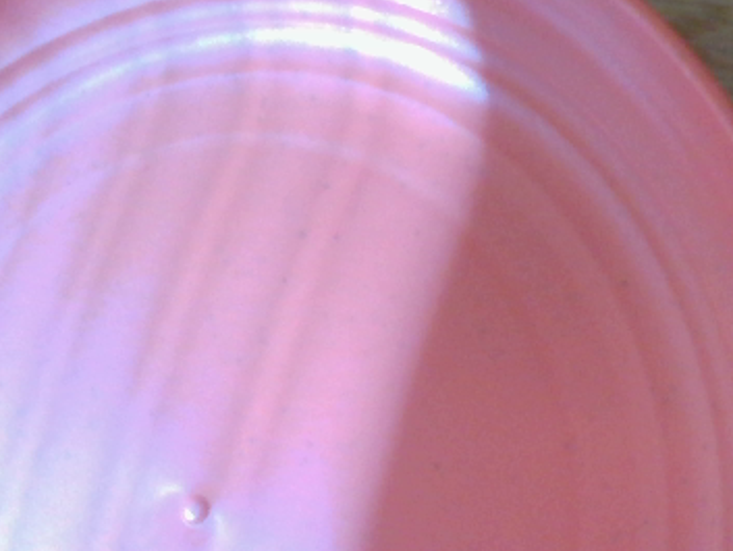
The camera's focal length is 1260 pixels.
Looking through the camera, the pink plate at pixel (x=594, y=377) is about 184 mm away.
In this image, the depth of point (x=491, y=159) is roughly 196 mm.
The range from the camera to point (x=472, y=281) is 194 mm.
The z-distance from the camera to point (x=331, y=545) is 194 mm.
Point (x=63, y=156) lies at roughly 223 mm from the camera.
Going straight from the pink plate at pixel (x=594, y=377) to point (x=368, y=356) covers 36 mm.
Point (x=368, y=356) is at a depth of 198 mm.
